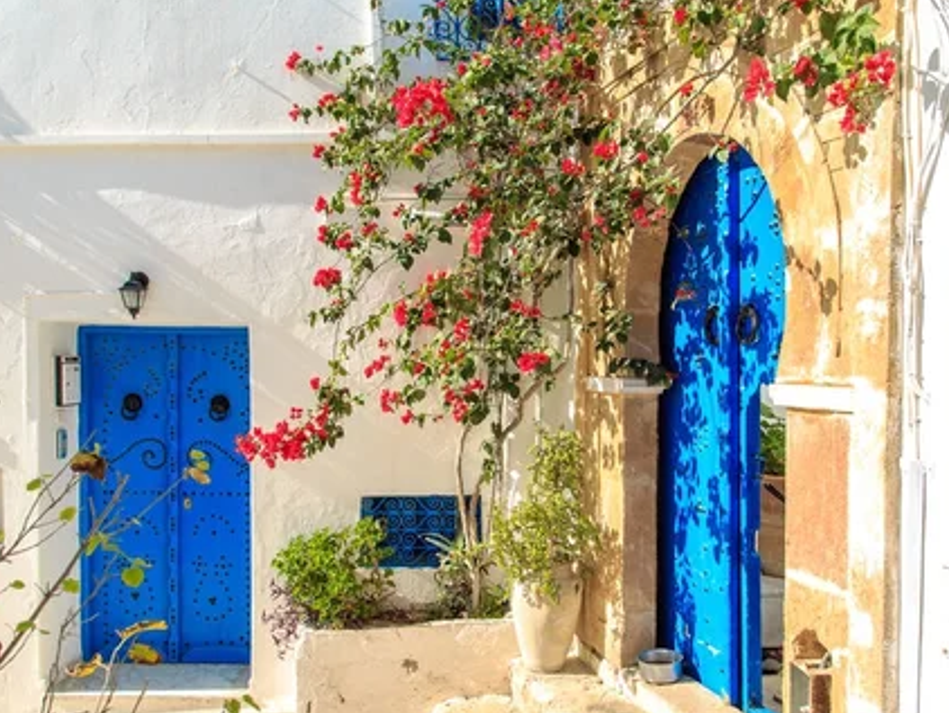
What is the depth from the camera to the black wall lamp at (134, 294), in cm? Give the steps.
Edge pixels: (146, 273), (130, 316)
Physical span parallel to the image plane ≈ 26.1 cm
Apparent span = √((146 − 130)² + (316 − 273)²) = 46 px
Focal length ≈ 1020 px
Distance from the camera = focal length × physical span ÷ apparent span = 1020 × 26.1 ÷ 46 = 578.7 cm
